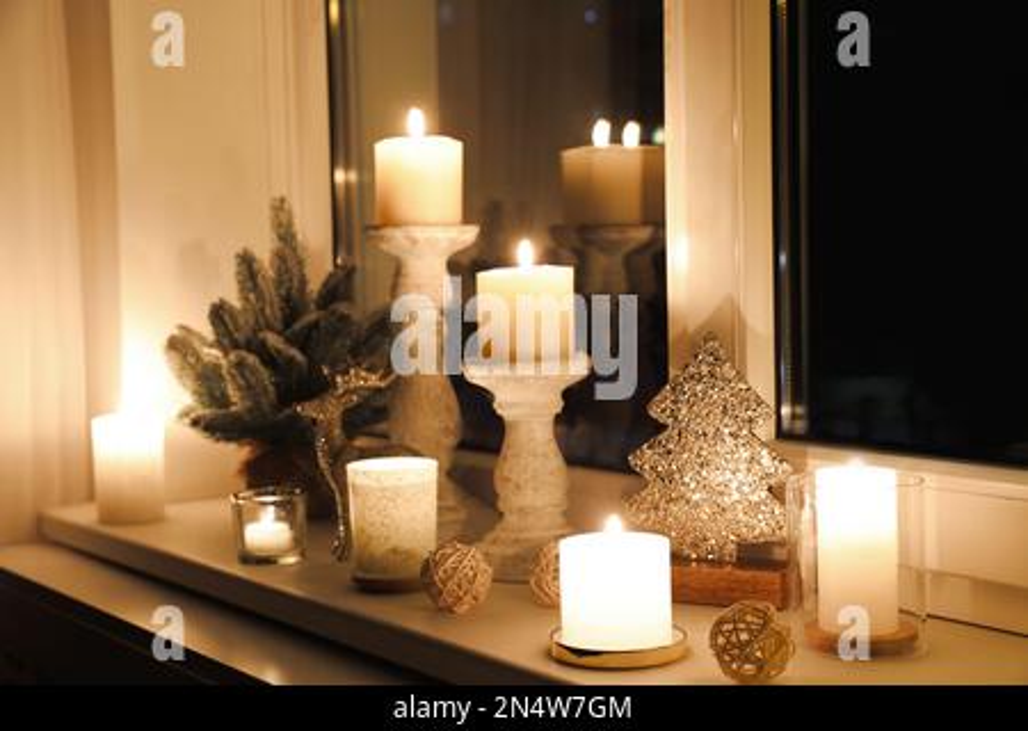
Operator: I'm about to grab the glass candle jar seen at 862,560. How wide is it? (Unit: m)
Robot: The glass candle jar seen at 862,560 measures 0.08 metres across.
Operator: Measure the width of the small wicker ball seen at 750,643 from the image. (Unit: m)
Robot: The small wicker ball seen at 750,643 is roughly 0.05 metres across.
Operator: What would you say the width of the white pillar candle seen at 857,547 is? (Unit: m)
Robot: Measured across, the white pillar candle seen at 857,547 comes to 0.05 metres.
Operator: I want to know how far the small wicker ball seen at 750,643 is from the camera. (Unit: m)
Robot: The depth of the small wicker ball seen at 750,643 is 1.44 metres.
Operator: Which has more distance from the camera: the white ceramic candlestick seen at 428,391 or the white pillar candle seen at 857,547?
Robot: Of the white pillar candle seen at 857,547 and the white ceramic candlestick seen at 428,391, the one with the larger depth is the white ceramic candlestick.
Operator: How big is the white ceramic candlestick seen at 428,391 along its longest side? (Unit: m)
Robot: The estimate for the length of the white ceramic candlestick seen at 428,391 is 0.27 metres.
